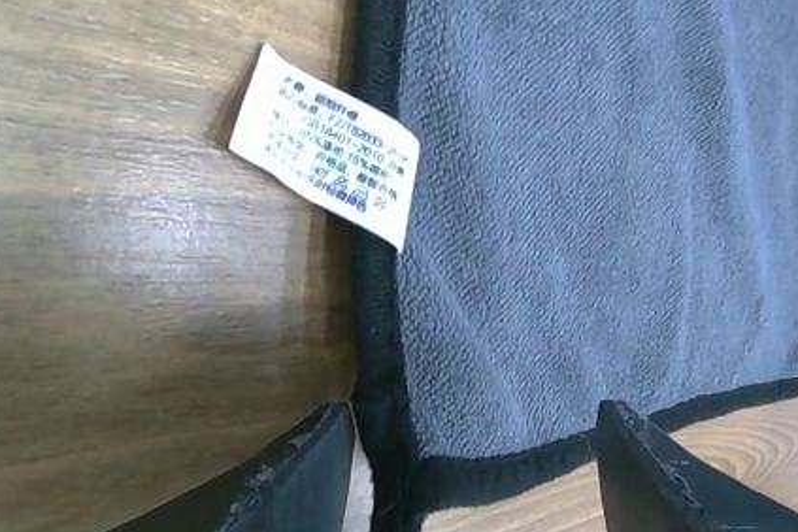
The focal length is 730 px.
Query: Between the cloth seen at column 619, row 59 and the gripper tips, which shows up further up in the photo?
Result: The cloth seen at column 619, row 59 is further up in the photo.
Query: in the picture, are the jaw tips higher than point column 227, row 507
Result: Yes.
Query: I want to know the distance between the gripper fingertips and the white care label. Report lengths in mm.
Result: About 56 millimetres.
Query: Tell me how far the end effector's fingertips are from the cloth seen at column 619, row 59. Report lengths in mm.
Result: That's about 106 millimetres.
